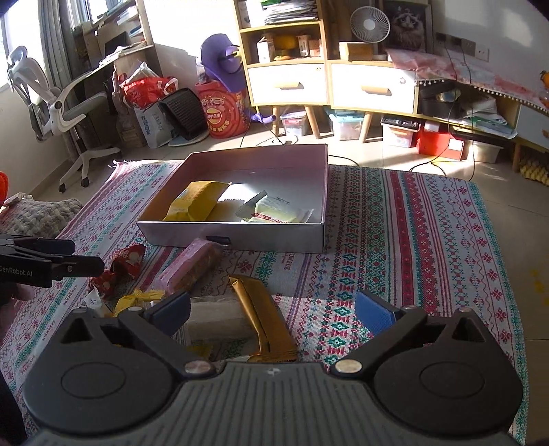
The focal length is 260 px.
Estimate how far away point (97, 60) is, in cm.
148.6
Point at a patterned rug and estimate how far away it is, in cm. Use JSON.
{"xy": [408, 237], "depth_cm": 29.2}
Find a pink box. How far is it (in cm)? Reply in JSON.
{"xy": [292, 174], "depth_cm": 42.4}
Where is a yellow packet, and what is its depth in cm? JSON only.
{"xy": [195, 203], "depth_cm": 33.5}
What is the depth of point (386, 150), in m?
1.069
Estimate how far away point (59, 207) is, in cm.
46.4
